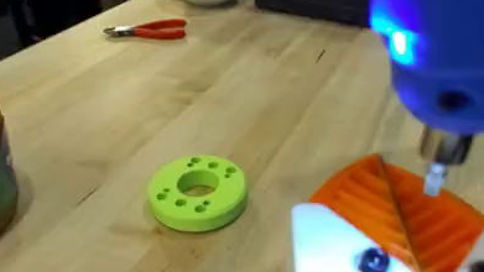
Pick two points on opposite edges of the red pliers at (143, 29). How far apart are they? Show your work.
Physical size ≈ 12.6 cm
Endpoints: (105, 29), (183, 29)
Apparent size = 183 − 105 = 78 px
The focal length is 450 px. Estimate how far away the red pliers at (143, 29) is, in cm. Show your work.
Distance = focal length × physical size / apparent size = 450 × 12.6 / 78 = 72.7 cm
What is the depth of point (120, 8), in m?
0.84
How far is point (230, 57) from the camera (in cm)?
67.6
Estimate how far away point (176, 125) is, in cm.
52.3
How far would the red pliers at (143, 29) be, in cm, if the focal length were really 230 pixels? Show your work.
Distance = focal length × physical size / apparent size = 230 × 12.6 / 78 = 37.2 cm
